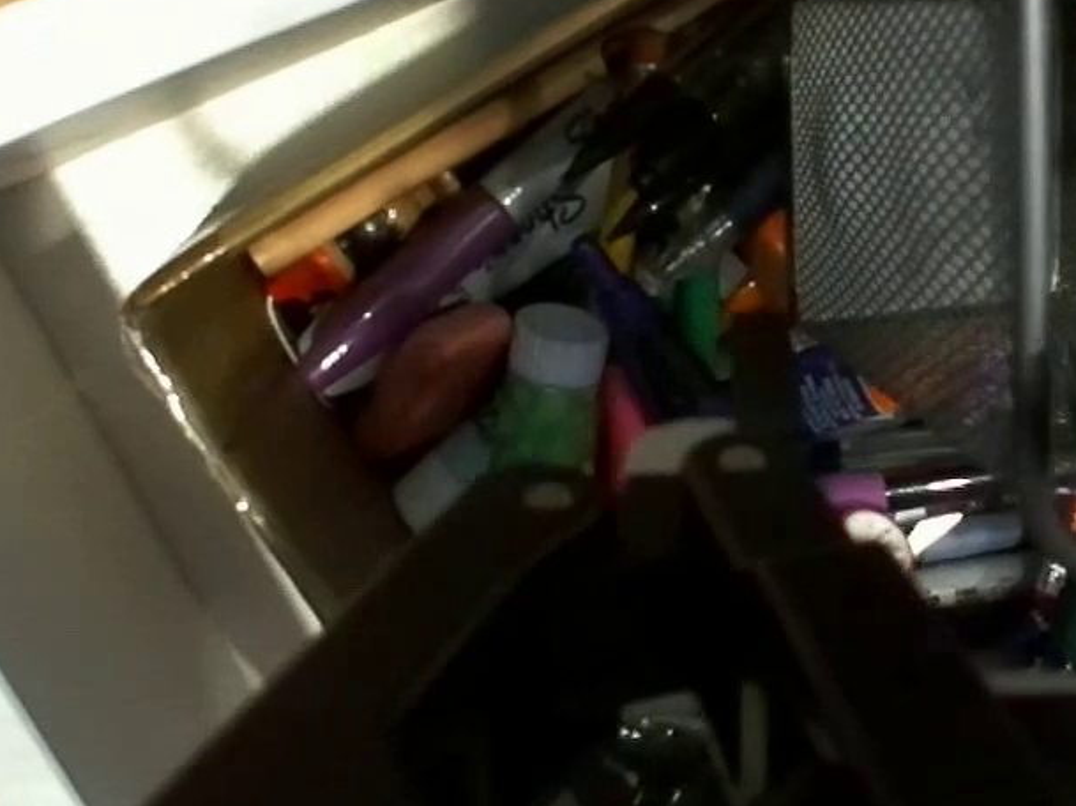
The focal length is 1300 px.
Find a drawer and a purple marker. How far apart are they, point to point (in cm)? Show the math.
Drawer: pixel (60, 513), depth ≈ 25.8 cm
Purple marker: pixel (469, 227), depth ≈ 25.0 cm
Offset across the image ≈ 10.0 cm
Depth offset = 25.8 - 25.0 = 0.8 cm
Distance = sqrt(offset across the image^2 + depth offset^2) = sqrt(10.0^2 + 0.8^2) = 10.0 cm
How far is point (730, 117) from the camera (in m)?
0.258
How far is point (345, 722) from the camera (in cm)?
9.0
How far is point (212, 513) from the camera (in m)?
0.318
